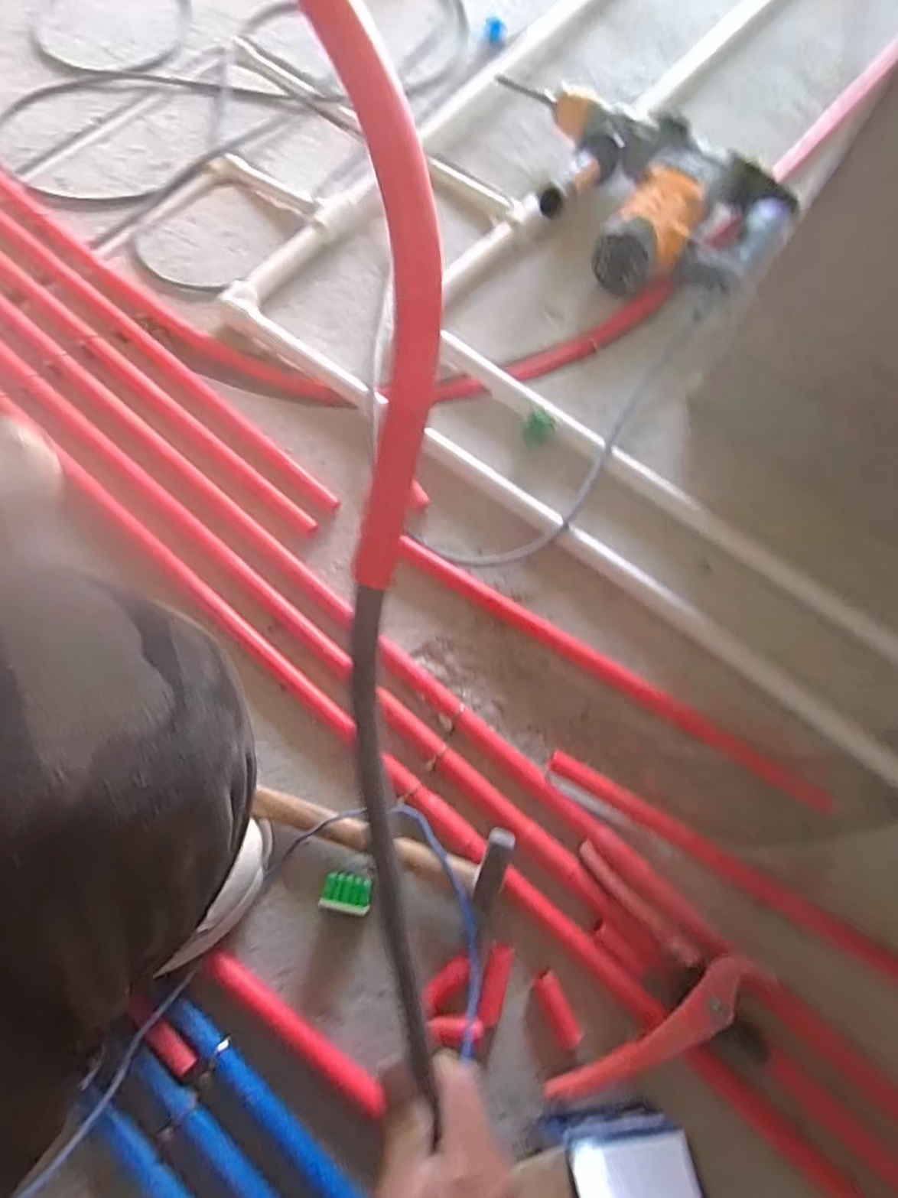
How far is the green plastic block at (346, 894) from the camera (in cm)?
51.9
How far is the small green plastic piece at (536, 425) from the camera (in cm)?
68.2
